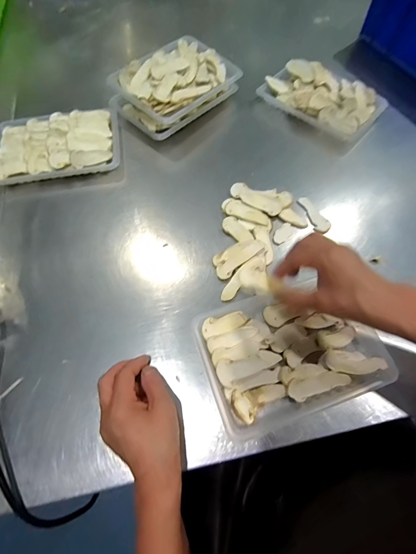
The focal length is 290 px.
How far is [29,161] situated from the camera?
0.461 meters

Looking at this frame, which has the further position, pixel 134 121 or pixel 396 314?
pixel 134 121

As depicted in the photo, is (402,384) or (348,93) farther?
(348,93)

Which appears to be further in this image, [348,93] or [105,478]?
[348,93]

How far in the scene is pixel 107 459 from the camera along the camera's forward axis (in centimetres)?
31.0

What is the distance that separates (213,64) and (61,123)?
0.966 feet

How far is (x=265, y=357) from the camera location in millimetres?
342

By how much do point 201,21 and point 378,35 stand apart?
1.503 feet

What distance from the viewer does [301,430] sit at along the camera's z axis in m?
0.321

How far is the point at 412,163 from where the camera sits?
0.503 metres

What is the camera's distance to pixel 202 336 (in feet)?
1.119

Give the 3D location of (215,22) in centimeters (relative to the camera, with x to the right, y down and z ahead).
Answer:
(2.2, -70.2, 78.7)

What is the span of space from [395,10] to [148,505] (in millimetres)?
916

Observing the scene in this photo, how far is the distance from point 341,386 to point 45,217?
476 mm

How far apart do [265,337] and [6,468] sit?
31.7cm

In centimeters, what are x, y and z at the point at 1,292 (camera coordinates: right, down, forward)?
(-28.4, 2.1, 39.1)

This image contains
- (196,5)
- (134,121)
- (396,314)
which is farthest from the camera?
(196,5)

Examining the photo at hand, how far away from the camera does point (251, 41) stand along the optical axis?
80.6cm

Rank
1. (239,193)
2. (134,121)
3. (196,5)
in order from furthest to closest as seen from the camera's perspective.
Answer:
(196,5)
(134,121)
(239,193)

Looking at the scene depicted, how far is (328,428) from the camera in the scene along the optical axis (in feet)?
1.061

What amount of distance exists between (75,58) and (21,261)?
1.782 feet

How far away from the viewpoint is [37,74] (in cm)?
64.9

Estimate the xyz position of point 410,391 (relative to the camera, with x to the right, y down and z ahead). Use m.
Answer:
(0.261, 0.147, 0.367)
